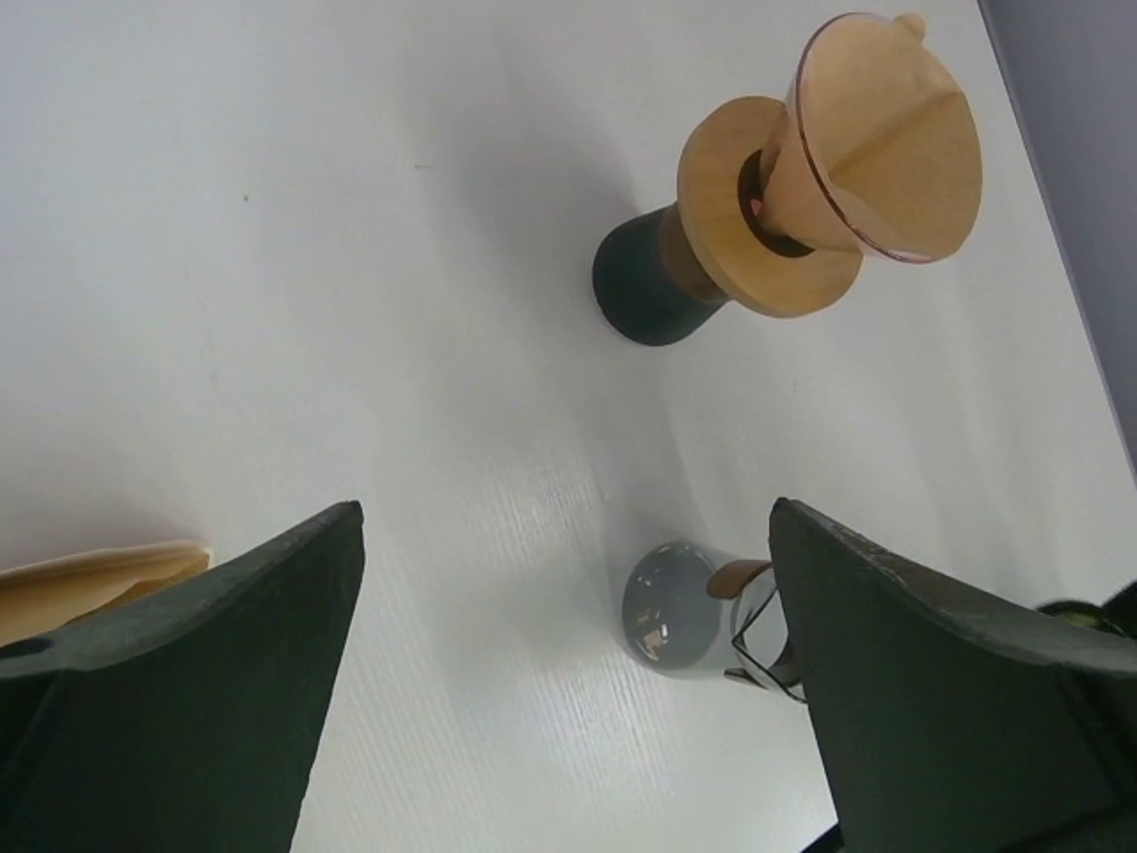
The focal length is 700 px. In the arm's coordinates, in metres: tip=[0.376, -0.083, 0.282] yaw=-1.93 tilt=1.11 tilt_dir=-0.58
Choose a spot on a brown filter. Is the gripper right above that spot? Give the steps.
Brown filter: at (871, 155)
Where the gripper would land: (378, 543)
Offset right in the picture: about 0.206 m
Offset up in the picture: about 0.190 m
Picture right, in the arm's axes = (cos(yaw), sin(yaw)) = (cos(-1.93), sin(-1.93)) = (-0.352, -0.936)
Picture up, in the arm's axes = (-sin(yaw), cos(yaw)) = (0.936, -0.352)
Move = offset right * picture right + offset up * picture up = 0.206 * (-0.352, -0.936) + 0.190 * (0.936, -0.352) = (0.105, -0.260) m
New position = tip + move = (0.376, -0.083) + (0.105, -0.260) = (0.481, -0.343) m
Length of the move = sqrt(0.105^2 + (-0.260)^2) = 0.280 m
Lined up (within 0.02 m)? 0.280 >= 0.02, so no
